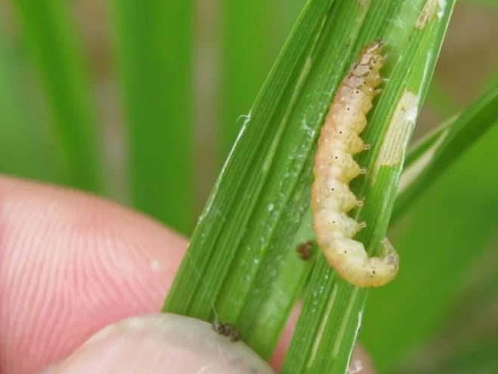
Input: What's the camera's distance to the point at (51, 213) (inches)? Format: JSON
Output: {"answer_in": 3.1}
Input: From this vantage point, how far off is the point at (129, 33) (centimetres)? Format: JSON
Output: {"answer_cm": 7.6}
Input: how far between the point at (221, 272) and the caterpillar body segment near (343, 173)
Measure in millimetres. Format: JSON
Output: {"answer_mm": 11}
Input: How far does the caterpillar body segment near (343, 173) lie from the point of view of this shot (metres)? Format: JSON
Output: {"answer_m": 0.059}
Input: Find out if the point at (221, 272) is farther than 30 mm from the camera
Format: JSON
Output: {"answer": true}
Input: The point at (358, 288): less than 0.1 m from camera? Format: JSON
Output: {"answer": true}
